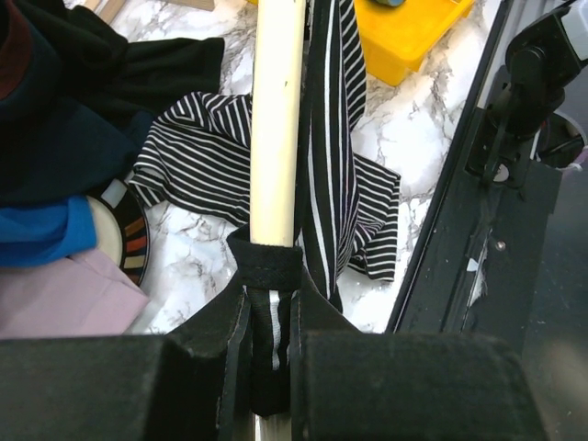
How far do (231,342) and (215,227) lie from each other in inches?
13.60

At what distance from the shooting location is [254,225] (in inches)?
3.81

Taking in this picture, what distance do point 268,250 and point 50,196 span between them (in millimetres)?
361

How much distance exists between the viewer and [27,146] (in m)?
0.351

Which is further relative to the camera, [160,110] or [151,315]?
[160,110]

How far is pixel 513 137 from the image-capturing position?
45.2cm

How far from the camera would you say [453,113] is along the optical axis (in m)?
0.485

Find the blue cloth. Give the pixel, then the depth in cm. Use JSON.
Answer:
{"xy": [41, 231], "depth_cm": 33.7}

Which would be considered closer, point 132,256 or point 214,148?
point 132,256

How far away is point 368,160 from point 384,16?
28.3cm

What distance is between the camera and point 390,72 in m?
0.477

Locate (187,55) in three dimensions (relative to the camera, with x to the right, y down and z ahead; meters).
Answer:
(-0.141, -0.221, 0.465)

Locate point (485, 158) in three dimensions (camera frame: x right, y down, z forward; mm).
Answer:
(238, -84, 450)

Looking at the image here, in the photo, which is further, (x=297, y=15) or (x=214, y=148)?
(x=214, y=148)

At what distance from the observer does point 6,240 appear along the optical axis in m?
0.313

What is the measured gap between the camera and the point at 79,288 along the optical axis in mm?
357

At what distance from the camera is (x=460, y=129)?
47.6 cm

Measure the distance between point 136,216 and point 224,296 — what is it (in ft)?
1.043
